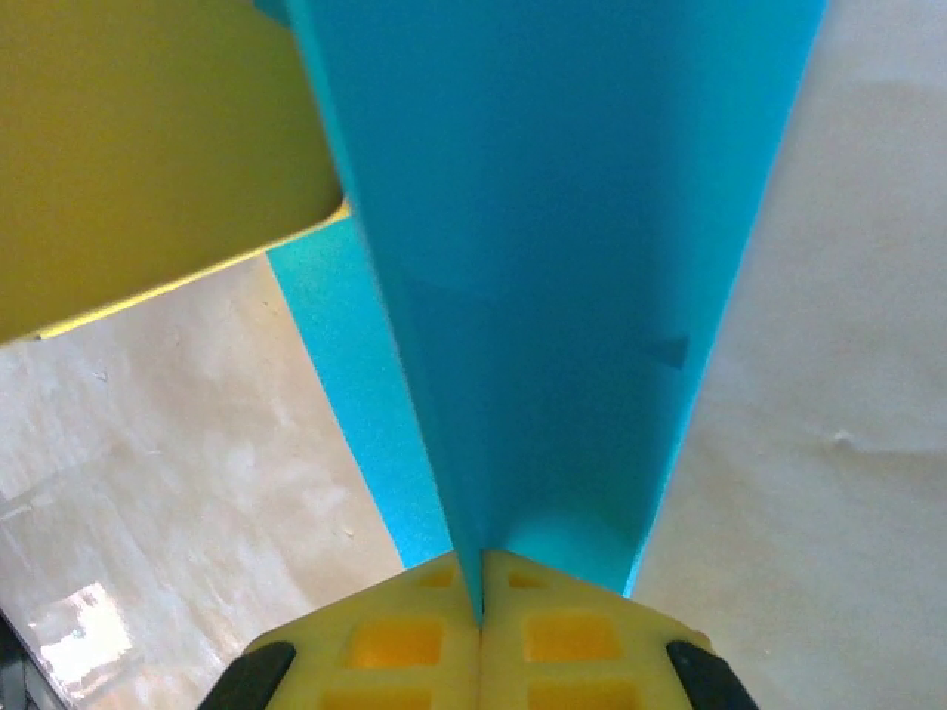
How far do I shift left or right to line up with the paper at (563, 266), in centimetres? Should be 1.1 centimetres right.
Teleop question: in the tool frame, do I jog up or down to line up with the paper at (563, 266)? Go up.
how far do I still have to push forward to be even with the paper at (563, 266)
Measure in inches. Approximately 0.3 inches.
